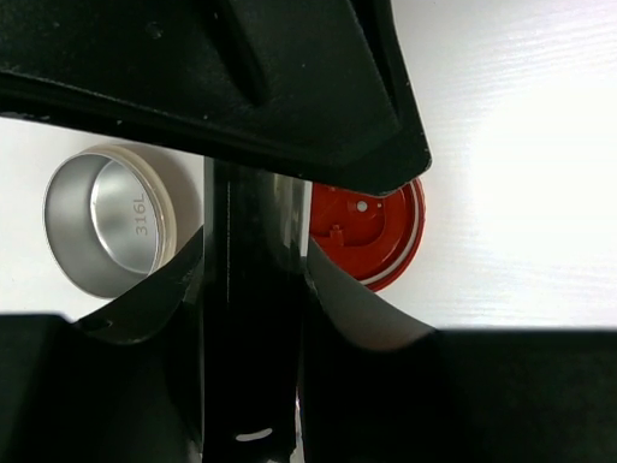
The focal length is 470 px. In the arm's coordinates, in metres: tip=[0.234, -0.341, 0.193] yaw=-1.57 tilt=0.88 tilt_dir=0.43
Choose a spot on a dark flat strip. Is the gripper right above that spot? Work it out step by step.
Dark flat strip: at (249, 307)
Where the gripper would land: (377, 180)
Error right in the image ≈ 0.025 m (measured parallel to the ground, though from here the point appears left of the landing spot)
Error up in the image ≈ -0.003 m
Image right, in the arm's axes = (cos(yaw), sin(yaw)) = (cos(-1.57), sin(-1.57)) = (0.001, -1.000)
Image up, in the arm's axes = (-sin(yaw), cos(yaw)) = (1.000, 0.001)
Move = error right × image right + error up × image up = 0.025 × (0.001, -1.000) + (-0.003) × (1.000, 0.001) = (-0.003, -0.025) m
Goal = tip + move = (0.234, -0.341) + (-0.003, -0.025) = (0.231, -0.366) m
Length of the move = √((-0.003)² + (-0.025)²) = 0.025 m
Lined up (within 0.02 m)? 0.025 ≥ 0.02, so no
